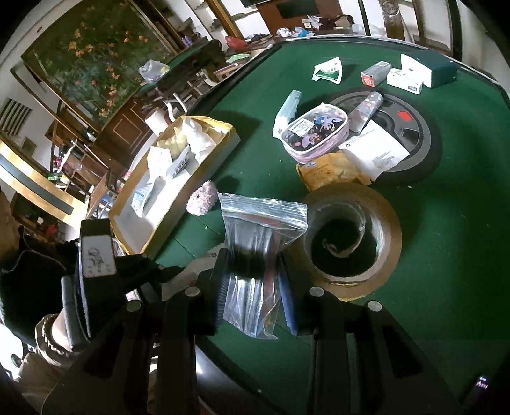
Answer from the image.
* **box position in the image:** column 191, row 179
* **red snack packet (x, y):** not in frame
* **can see the black disc:** true
